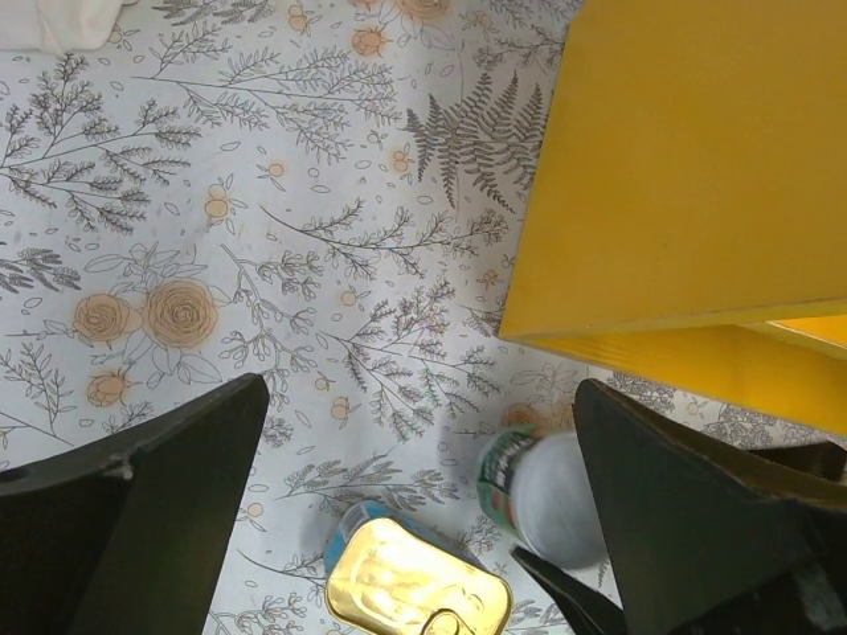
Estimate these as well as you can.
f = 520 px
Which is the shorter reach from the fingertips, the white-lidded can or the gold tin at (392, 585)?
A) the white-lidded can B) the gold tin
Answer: A
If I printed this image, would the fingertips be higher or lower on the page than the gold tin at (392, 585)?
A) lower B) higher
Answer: B
